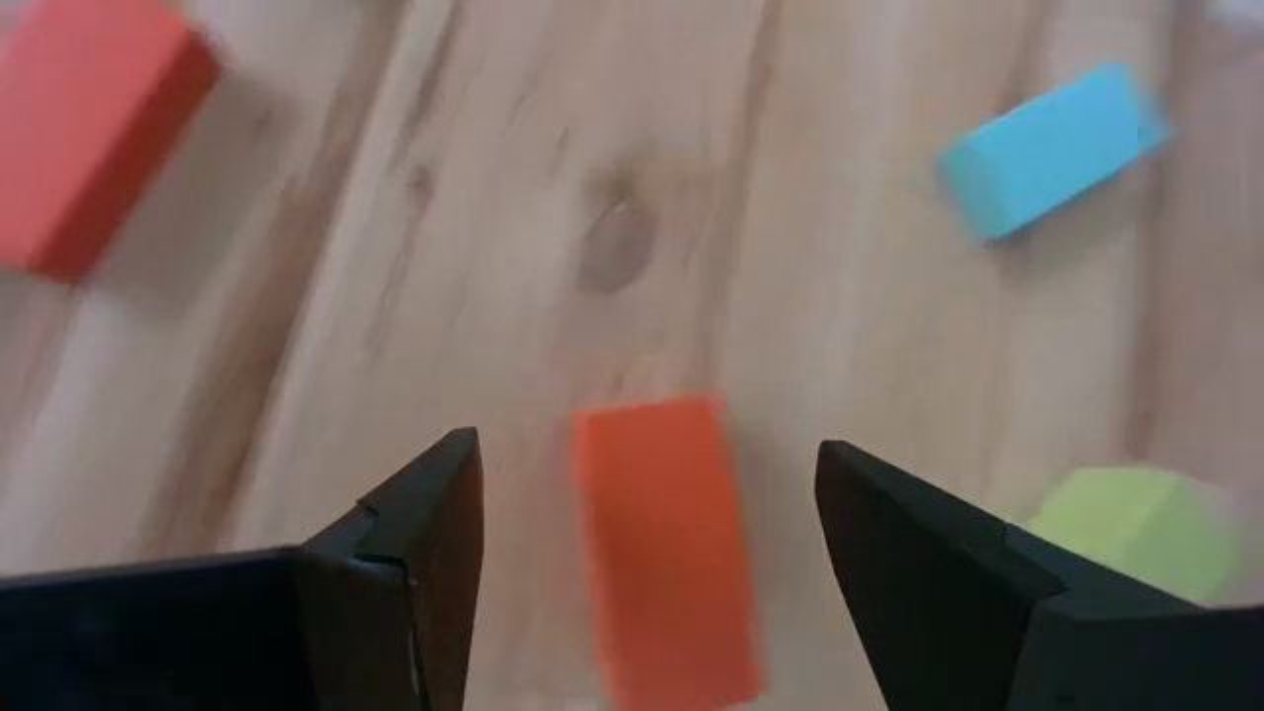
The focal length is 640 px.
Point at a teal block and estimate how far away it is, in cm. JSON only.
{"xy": [1047, 147], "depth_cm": 17.0}
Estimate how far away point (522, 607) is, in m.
0.143
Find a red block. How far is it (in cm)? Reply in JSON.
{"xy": [666, 550], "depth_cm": 12.6}
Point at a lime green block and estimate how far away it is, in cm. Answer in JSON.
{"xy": [1130, 532], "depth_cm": 15.1}
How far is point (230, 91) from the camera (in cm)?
14.6
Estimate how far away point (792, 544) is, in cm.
15.5
